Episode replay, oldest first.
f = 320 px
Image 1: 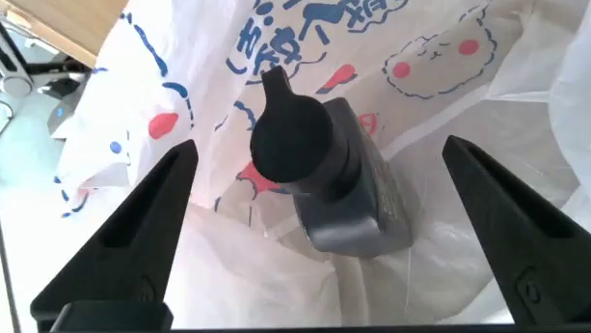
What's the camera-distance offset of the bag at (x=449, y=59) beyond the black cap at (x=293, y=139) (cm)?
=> 11.2 cm
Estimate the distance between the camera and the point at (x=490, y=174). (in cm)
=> 9.4 cm
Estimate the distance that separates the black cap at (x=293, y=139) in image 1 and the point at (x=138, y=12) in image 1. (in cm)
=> 5.8 cm
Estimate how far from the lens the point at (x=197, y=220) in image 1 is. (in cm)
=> 17.4 cm
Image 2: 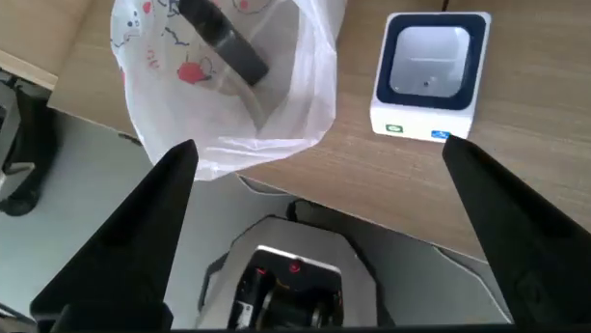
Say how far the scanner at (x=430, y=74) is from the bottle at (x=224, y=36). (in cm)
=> 22.1 cm
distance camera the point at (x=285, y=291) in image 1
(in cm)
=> 19.5 cm
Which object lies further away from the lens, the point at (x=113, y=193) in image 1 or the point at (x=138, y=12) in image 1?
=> the point at (x=113, y=193) in image 1
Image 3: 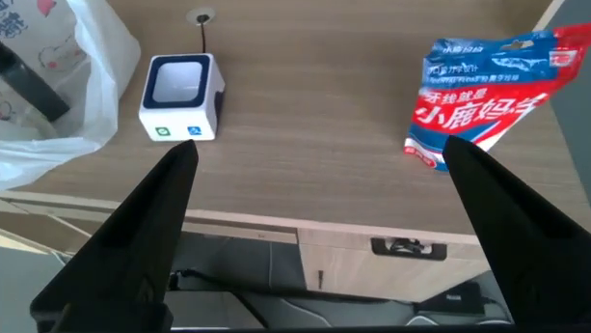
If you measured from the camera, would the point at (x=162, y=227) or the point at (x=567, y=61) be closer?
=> the point at (x=162, y=227)
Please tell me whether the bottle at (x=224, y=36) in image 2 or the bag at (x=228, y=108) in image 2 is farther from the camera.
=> the bag
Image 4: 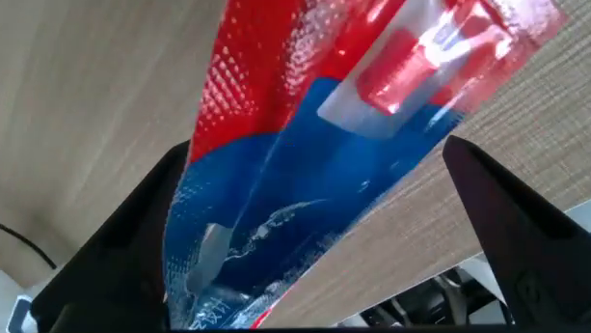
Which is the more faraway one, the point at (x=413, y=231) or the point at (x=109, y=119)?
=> the point at (x=109, y=119)
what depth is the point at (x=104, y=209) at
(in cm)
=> 32.8 cm
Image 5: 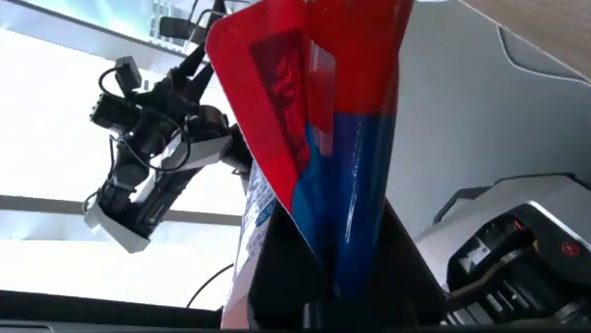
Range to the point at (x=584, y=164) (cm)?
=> 85.4 cm
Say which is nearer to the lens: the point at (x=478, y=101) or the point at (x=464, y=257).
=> the point at (x=464, y=257)
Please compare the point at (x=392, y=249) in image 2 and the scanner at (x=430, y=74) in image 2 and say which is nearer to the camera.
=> the scanner at (x=430, y=74) in image 2
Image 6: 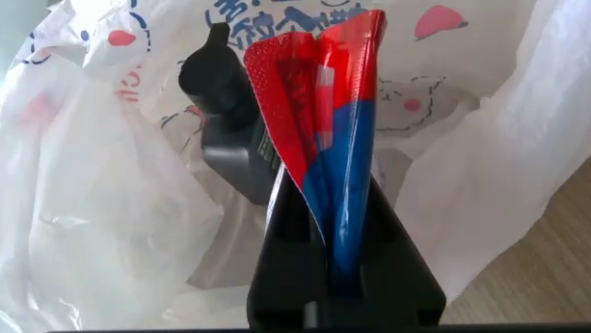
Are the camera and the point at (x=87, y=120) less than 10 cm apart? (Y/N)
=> N
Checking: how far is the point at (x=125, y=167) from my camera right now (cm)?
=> 20.7 cm
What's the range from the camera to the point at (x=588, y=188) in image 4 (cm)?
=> 17.7 cm
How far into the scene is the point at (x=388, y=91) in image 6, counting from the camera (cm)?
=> 24.3 cm
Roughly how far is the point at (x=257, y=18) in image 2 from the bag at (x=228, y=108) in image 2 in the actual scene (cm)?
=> 14.9 cm
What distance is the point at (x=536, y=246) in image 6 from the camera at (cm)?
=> 20.8 cm
